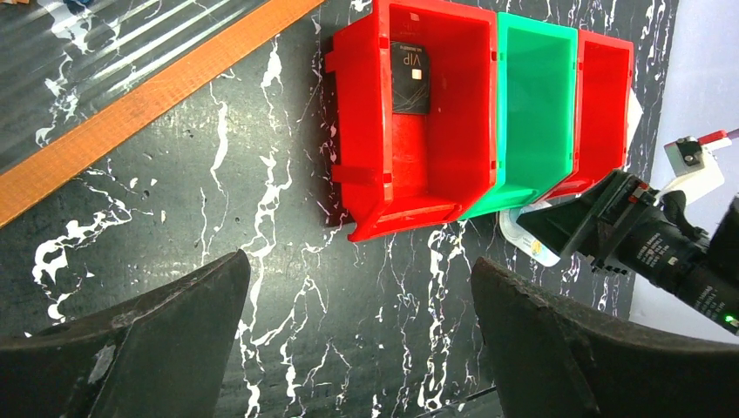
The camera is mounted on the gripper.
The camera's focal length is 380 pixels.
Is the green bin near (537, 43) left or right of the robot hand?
right

